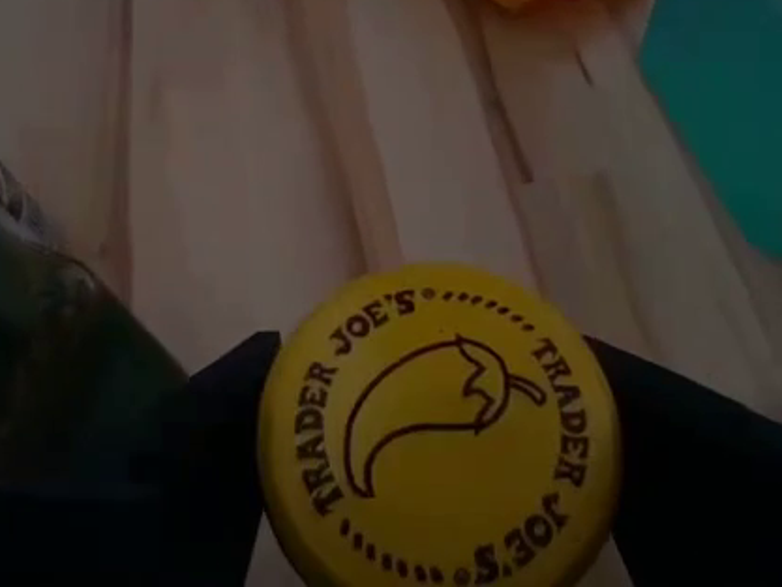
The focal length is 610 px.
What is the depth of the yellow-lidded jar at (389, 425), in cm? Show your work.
Real size ≈ 4.5 cm
Edges: (259, 425), (617, 425)
Size in the image = 617 - 259 = 358 px
Depth = focal length * real size / size in the image = 610 * 4.5 / 358 = 7.7 cm
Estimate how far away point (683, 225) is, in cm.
21.7
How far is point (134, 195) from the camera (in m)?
0.220
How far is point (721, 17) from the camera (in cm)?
20.2
